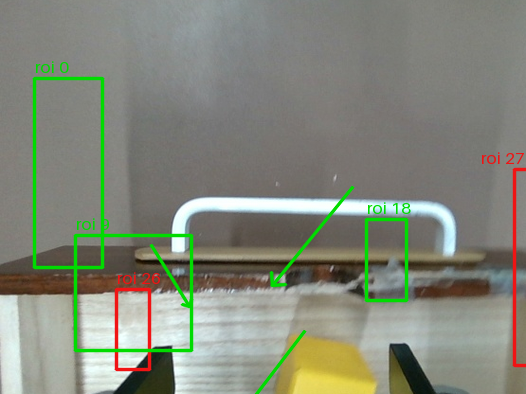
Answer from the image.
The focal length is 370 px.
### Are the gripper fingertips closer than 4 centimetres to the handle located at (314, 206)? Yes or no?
No.

